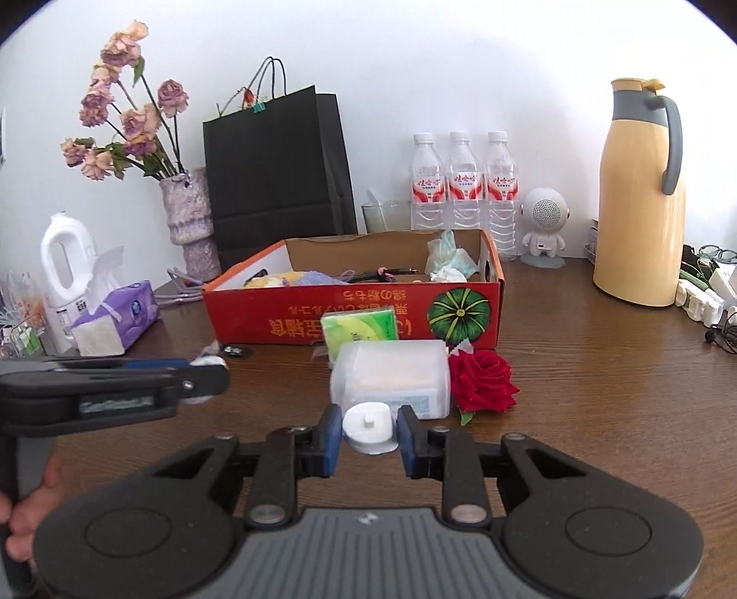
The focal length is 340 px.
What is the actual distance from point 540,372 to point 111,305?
540 millimetres

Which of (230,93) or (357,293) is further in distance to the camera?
(230,93)

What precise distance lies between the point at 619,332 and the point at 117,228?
117.7cm

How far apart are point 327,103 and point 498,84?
298 millimetres

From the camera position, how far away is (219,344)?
0.38 m

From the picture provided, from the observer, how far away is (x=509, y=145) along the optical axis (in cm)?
49.8

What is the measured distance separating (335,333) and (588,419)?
0.744 feet

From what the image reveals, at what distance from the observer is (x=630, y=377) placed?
24.6cm

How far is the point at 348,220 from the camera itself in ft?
1.94

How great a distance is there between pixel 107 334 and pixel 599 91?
35.43 inches

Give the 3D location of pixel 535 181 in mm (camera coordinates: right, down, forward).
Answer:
(295, -268, 517)

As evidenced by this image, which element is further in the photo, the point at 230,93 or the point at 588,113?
the point at 230,93

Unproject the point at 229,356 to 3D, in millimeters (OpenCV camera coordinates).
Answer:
(-160, 28, 367)

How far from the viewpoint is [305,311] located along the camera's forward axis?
344 mm

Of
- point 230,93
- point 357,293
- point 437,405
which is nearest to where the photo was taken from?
point 437,405

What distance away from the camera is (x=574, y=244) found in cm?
54.8

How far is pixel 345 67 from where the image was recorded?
49.1 cm

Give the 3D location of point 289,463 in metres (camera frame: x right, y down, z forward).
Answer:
(-0.019, 0.031, 0.074)

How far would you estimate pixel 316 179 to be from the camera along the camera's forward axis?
50.3cm

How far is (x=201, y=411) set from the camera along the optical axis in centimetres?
28.3

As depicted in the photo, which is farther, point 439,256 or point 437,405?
point 439,256

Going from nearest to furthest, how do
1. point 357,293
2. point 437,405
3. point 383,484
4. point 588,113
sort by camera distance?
1. point 383,484
2. point 437,405
3. point 357,293
4. point 588,113

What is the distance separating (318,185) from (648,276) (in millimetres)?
505
